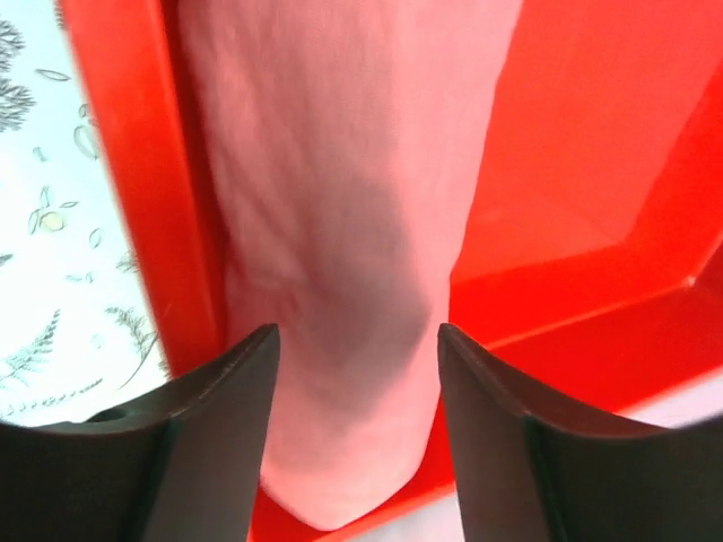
Left/right direction to push the red tray at pixel column 589, row 281 to the fabric at pixel column 347, row 110: left.
In this shot, the vertical image direction of the fabric at pixel column 347, row 110 with respect to the red tray at pixel column 589, row 281 is up.
the depth move for the red tray at pixel column 589, row 281 to reach the fabric at pixel column 347, row 110, relative to the camera, is closer
